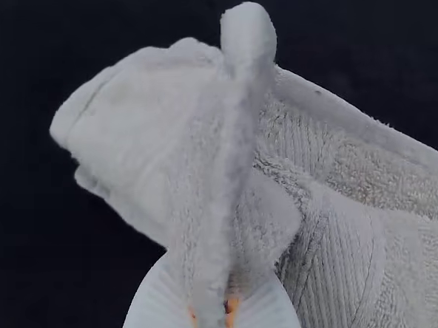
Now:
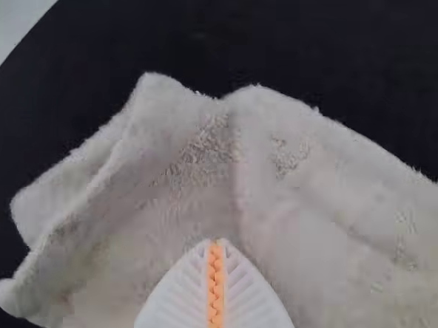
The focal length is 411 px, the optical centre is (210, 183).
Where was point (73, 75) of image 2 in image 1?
[26, 27]
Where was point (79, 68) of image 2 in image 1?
[30, 21]
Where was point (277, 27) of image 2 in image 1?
out of view
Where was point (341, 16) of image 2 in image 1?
out of view
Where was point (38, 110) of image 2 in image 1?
out of view
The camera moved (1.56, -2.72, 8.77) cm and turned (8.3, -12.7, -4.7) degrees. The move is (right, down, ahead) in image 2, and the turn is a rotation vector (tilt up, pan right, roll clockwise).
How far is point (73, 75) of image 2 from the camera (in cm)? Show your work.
In image 1: (26, 27)
Lens distortion: too large to triangulate
Depth by eye ≈ 28.0 cm
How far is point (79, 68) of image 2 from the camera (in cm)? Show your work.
In image 1: (30, 21)
Lens distortion: too large to triangulate
Depth by eye ≈ 28.1 cm
